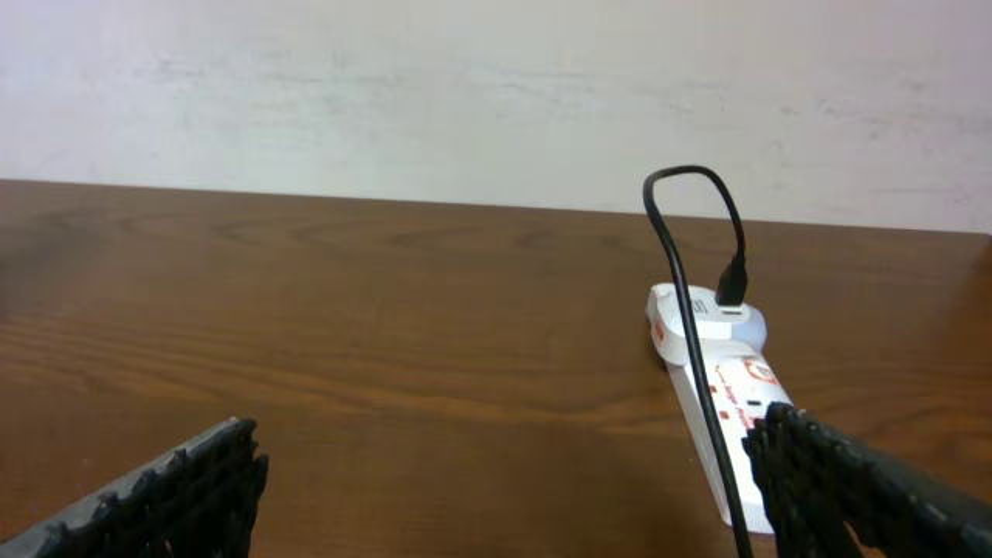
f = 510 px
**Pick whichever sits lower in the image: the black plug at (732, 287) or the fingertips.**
the fingertips

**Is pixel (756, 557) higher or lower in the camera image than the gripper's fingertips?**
lower

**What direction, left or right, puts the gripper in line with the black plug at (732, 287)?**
right

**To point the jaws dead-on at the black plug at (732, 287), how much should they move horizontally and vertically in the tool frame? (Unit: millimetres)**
right by 160 mm, then down by 75 mm

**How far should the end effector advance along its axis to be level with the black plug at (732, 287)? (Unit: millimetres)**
232 mm

